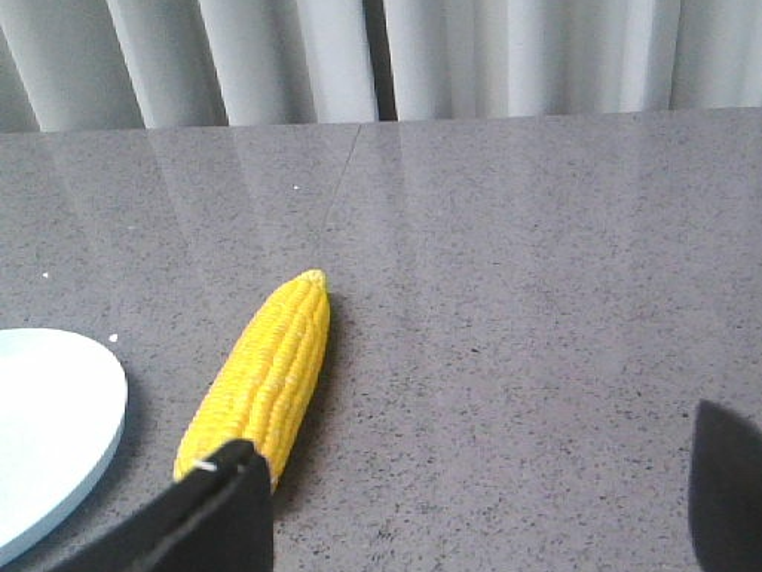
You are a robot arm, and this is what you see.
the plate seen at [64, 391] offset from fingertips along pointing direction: 27 centimetres
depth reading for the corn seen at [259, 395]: 35 centimetres
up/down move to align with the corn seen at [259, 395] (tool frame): down 10 centimetres
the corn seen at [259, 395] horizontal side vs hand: left
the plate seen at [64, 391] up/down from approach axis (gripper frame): down 13 centimetres
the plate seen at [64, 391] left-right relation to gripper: left
